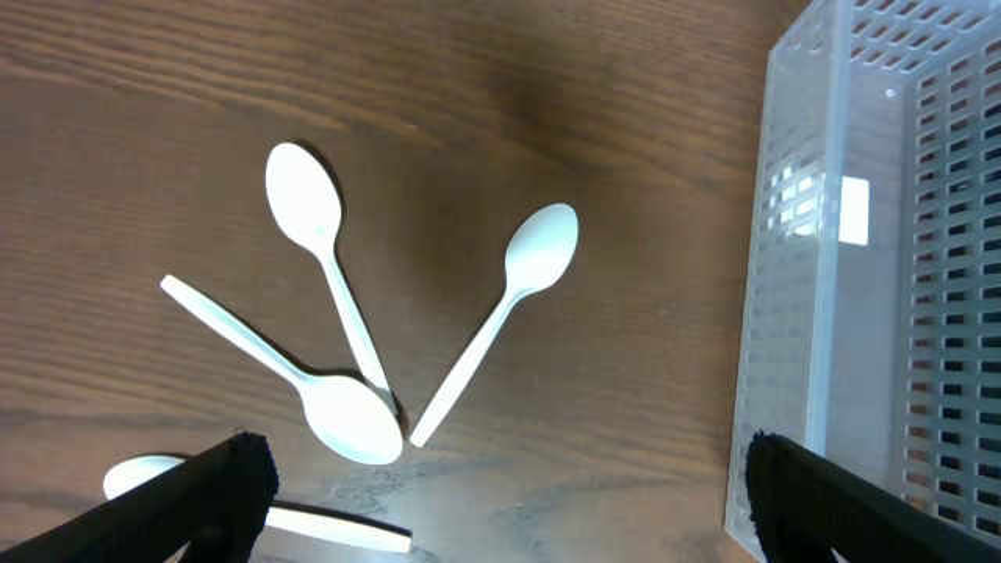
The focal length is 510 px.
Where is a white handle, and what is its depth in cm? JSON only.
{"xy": [204, 307], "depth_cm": 29.0}
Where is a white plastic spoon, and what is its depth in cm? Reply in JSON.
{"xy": [543, 241], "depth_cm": 31.1}
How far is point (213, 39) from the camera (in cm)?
31.3
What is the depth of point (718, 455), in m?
0.306
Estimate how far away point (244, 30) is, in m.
0.315
